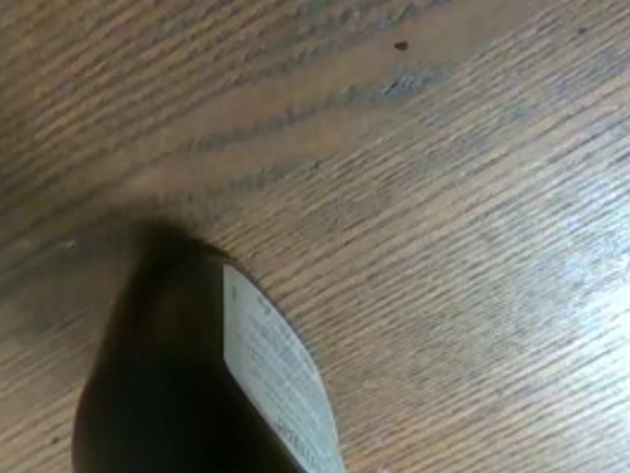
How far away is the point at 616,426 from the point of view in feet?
0.64

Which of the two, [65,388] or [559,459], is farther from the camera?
[559,459]

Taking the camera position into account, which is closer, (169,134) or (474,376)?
(169,134)

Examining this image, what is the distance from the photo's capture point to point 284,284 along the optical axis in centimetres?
17.2

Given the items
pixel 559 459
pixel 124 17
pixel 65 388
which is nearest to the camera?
pixel 124 17

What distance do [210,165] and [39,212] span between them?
3.8 centimetres

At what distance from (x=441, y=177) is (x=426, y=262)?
19mm

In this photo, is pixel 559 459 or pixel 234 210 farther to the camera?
pixel 559 459

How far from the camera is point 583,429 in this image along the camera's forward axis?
0.635ft

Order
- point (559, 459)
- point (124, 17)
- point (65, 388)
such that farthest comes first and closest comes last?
point (559, 459) → point (65, 388) → point (124, 17)

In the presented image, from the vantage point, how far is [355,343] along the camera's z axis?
0.586 ft

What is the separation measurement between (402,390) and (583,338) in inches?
1.65

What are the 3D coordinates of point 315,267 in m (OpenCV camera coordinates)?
(-0.001, 0.007, 0.172)

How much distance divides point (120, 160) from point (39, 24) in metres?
0.03

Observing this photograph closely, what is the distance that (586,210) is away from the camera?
0.18m

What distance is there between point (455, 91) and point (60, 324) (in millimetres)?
98

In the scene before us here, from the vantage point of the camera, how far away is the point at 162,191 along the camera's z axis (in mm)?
162

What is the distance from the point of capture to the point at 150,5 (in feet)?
0.50

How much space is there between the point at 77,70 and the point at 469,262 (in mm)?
93

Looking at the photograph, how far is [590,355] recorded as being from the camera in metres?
0.19

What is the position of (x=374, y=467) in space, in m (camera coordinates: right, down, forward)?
(0.014, 0.056, 0.189)

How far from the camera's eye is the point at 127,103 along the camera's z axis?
156 millimetres

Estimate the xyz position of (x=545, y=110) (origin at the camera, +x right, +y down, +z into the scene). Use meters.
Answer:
(0.046, -0.026, 0.169)
